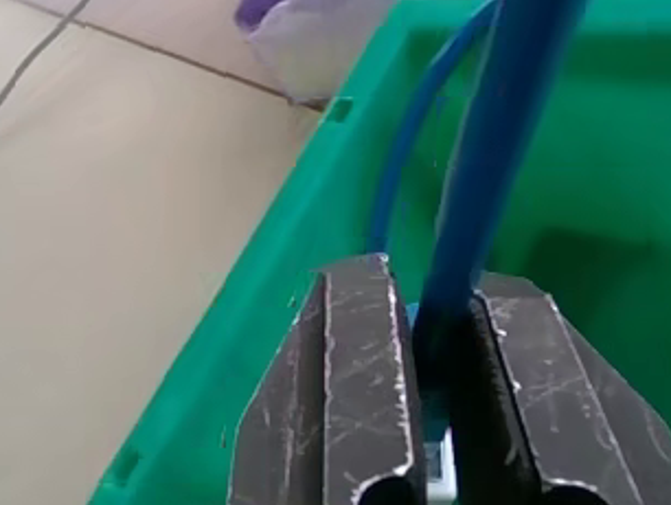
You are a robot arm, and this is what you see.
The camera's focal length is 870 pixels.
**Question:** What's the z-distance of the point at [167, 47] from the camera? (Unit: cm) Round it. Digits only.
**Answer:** 45

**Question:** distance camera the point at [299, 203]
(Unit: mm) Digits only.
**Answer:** 194

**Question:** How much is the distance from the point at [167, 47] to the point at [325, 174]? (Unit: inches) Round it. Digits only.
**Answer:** 11

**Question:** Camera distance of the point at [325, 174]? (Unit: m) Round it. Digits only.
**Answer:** 0.20

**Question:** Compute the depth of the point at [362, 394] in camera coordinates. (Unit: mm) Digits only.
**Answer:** 69

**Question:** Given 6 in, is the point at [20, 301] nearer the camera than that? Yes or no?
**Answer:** no

